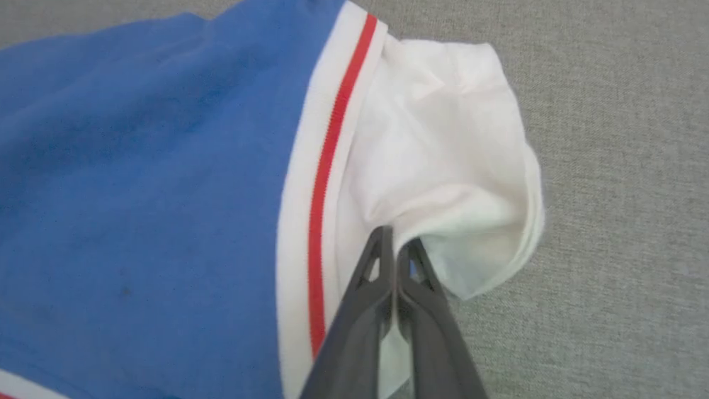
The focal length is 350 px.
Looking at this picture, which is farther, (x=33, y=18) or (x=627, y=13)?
(x=33, y=18)

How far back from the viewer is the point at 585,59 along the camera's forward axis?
0.16m

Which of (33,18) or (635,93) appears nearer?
(635,93)

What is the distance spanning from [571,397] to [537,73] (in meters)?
0.14

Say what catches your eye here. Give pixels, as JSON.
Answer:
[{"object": "garment", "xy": [125, 163]}]

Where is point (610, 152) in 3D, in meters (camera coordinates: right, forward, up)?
(0.110, 0.141, 0.020)

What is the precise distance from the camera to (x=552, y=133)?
0.15 meters

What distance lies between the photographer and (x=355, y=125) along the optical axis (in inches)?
5.12

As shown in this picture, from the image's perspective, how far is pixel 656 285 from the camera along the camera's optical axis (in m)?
0.12

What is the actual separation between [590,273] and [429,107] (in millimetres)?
89

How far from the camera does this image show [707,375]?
11.2 cm

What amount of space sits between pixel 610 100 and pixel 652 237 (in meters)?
0.06

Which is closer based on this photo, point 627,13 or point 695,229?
point 695,229

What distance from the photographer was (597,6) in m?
0.17

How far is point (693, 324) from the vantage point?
117 millimetres

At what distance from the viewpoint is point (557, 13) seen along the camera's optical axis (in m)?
0.17

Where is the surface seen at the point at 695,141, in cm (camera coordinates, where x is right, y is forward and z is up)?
(14.9, 13.9, 2.6)

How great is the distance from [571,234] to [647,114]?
0.230 feet
